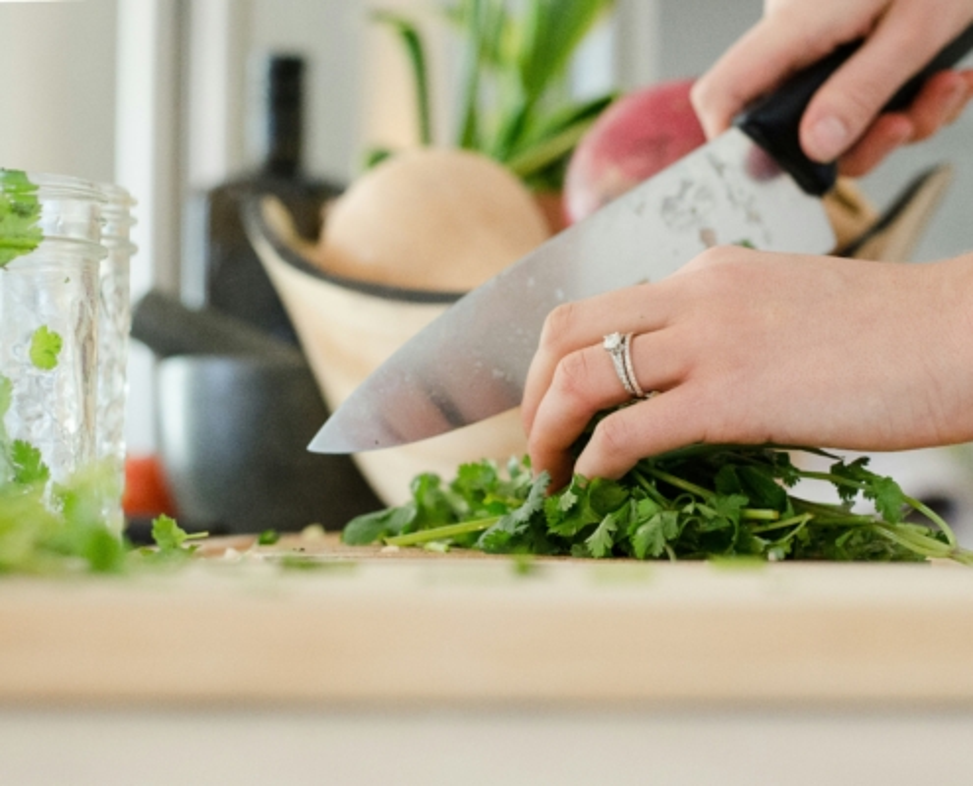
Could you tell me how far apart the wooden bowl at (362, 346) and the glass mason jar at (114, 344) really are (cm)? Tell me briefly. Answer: Approximately 18.5cm.
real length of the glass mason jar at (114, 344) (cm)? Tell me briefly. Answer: around 12.6cm
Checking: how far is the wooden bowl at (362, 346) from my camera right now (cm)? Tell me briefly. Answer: Somewhere near 82.3cm.
